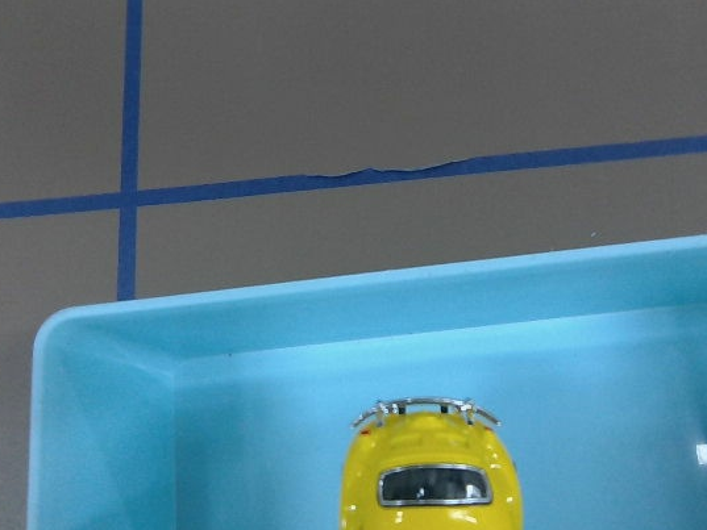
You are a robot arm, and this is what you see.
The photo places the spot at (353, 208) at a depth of 34.2 centimetres.
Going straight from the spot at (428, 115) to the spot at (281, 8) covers 11.7 centimetres.
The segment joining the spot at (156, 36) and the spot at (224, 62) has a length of 4.9 centimetres.
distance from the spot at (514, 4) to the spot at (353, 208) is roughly 15.9 centimetres
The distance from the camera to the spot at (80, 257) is 35.4 centimetres.
